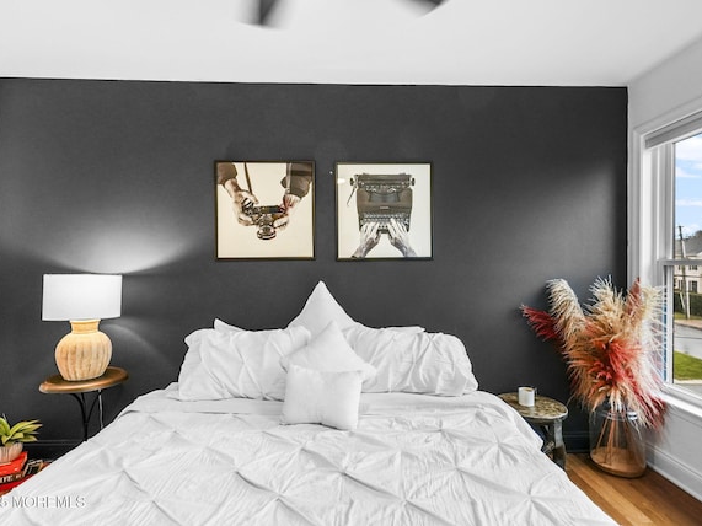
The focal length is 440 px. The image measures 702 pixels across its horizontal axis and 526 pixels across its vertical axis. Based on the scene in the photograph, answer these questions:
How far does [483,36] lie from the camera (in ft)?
8.16

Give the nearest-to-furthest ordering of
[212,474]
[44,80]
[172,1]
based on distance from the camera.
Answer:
[212,474] < [172,1] < [44,80]

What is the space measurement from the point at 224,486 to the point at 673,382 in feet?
9.68

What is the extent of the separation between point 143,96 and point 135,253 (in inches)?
43.2

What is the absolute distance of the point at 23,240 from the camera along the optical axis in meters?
3.05

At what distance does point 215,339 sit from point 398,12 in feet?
6.68

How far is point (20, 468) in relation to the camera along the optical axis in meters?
2.67

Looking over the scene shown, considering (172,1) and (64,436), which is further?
(64,436)

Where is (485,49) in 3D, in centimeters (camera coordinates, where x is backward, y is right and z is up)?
(-265, 81, 129)

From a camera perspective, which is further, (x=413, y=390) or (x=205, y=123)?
(x=205, y=123)

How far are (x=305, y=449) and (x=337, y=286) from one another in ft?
4.72

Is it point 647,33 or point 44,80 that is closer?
point 647,33

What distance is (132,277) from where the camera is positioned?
10.1 ft

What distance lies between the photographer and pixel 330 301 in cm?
293

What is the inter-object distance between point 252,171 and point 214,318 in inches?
42.0

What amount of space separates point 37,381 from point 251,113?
2.38m

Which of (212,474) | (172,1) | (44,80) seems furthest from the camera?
(44,80)

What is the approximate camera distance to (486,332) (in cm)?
316

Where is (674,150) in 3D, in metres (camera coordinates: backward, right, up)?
(-2.91, 2.16, 0.75)

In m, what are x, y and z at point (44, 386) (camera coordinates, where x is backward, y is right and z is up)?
(-2.61, -1.80, -0.73)

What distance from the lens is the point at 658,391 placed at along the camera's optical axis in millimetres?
2844

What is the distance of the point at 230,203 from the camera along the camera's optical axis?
10.1ft

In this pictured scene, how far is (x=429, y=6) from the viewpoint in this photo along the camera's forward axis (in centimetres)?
177
